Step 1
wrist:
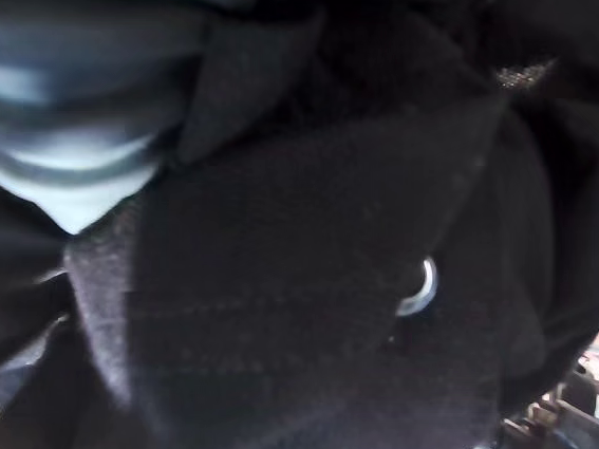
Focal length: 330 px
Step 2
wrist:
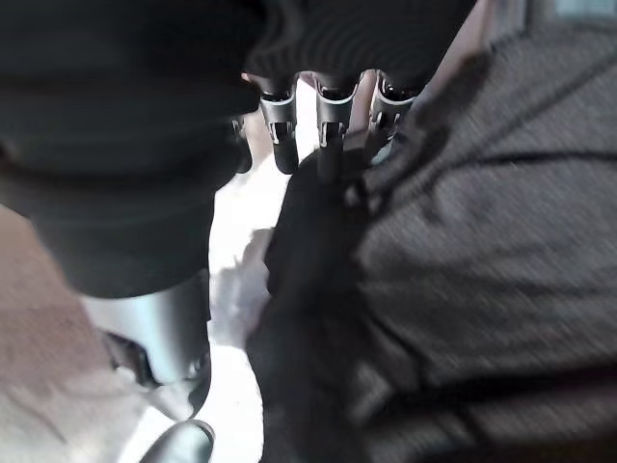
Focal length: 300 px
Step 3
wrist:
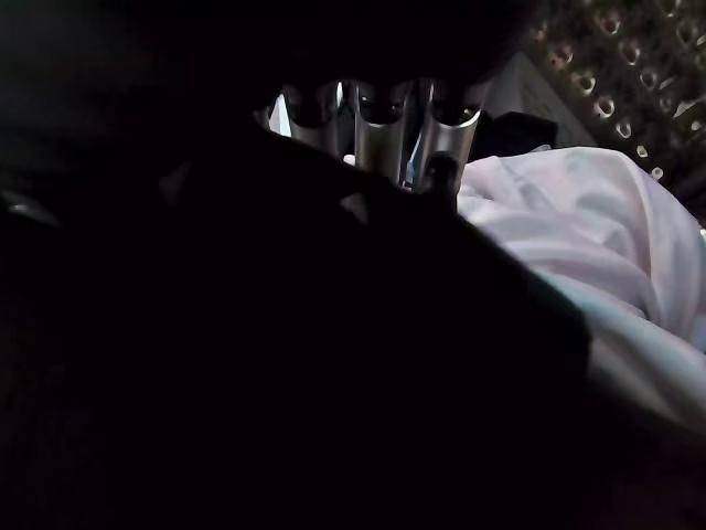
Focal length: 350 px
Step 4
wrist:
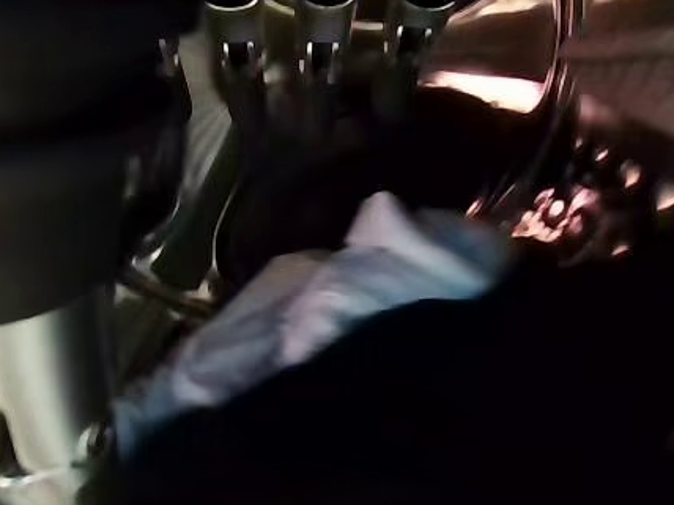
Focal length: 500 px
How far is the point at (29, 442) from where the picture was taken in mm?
93 mm.
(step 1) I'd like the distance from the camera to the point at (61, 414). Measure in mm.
It's 68 mm away.
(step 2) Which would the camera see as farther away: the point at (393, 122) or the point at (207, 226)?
The point at (393, 122), it's more distant.
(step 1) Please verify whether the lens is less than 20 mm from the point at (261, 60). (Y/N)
N
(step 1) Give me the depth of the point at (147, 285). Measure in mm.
Depth: 59 mm.
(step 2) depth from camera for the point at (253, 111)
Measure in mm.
The camera is 62 mm from the point at (253, 111).
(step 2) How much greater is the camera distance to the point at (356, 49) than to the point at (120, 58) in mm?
That's about 24 mm.
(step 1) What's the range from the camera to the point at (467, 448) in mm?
Somewhere near 70 mm.
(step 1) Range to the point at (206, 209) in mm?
Maybe 59 mm.
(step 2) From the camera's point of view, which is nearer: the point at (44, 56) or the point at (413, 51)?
The nearer one is the point at (44, 56).
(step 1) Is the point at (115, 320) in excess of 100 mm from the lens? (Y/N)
N
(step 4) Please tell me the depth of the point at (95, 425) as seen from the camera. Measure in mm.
101 mm, roughly.
